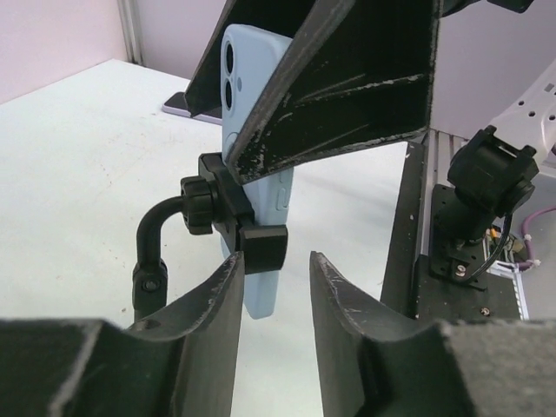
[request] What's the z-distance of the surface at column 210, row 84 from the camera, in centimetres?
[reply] 18.9 cm
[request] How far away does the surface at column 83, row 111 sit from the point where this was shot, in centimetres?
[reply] 61.3 cm
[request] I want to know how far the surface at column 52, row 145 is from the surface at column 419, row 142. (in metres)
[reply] 0.665 m
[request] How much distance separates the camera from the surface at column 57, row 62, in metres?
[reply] 0.670 m
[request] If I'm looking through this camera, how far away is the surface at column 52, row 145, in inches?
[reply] 20.8 in
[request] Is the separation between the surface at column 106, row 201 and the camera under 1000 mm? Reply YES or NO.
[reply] YES
